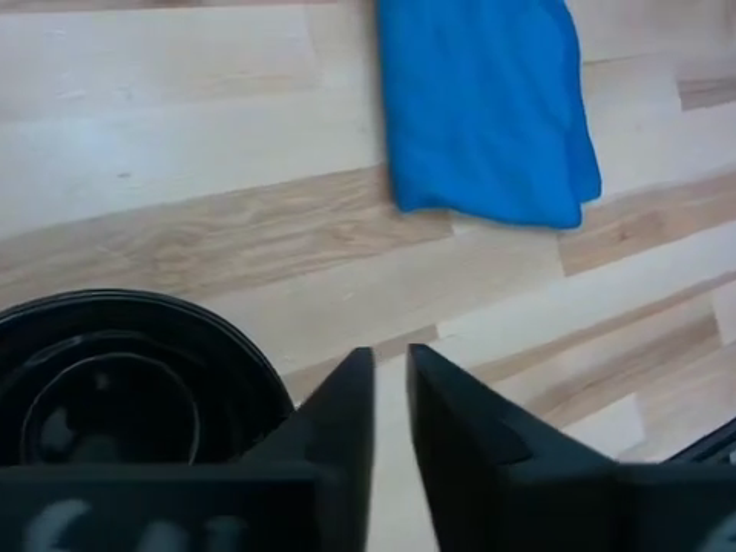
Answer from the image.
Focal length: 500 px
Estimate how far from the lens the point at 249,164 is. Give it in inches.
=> Approx. 9.4 in
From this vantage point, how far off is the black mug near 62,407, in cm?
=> Approx. 19.0 cm
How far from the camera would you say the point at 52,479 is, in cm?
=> Approx. 3.4 cm
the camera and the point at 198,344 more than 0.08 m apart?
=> Yes
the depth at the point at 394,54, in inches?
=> Approx. 10.4 in
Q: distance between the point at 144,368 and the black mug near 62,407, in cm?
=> Approx. 3.4 cm
